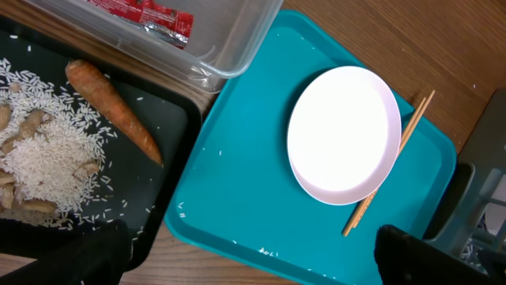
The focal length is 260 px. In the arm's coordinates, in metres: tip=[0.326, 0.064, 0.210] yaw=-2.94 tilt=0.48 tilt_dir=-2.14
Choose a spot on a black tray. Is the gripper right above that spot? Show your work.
Black tray: pixel (145, 182)
Spot straight below the gripper: (191, 152)
Error right in the image ≈ -0.050 m
Error up in the image ≈ -0.033 m
Image right, in the arm's axes = (cos(yaw), sin(yaw)) = (cos(-2.94), sin(-2.94)) = (-0.980, -0.200)
Image up, in the arm's axes = (-sin(yaw), cos(yaw)) = (0.200, -0.980)
Move = error right × image right + error up × image up = -0.050 × (-0.980, -0.200) + (-0.033) × (0.200, -0.980) = (0.042, 0.042) m
New position = tip + move = (0.326, 0.064) + (0.042, 0.042) = (0.368, 0.106) m
Length of the move = √(0.042² + 0.042²) = 0.059 m
Lined up (within 0.02 m)? 0.059 ≥ 0.02, so no
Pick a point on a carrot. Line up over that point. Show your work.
Carrot: pixel (90, 83)
Spot straight below the gripper: (191, 152)
Error right in the image ≈ -0.091 m
Error up in the image ≈ 0.070 m
Image right, in the arm's axes = (cos(yaw), sin(yaw)) = (cos(-2.94), sin(-2.94)) = (-0.980, -0.200)
Image up, in the arm's axes = (-sin(yaw), cos(yaw)) = (0.200, -0.980)
Move = error right × image right + error up × image up = -0.091 × (-0.980, -0.200) + 0.070 × (0.200, -0.980) = (0.103, -0.050) m
New position = tip + move = (0.326, 0.064) + (0.103, -0.050) = (0.429, 0.014) m
Length of the move = √(0.103² + (-0.050)²) = 0.114 m
Lined up before moving (within 0.02 m)? 0.114 ≥ 0.02, so no
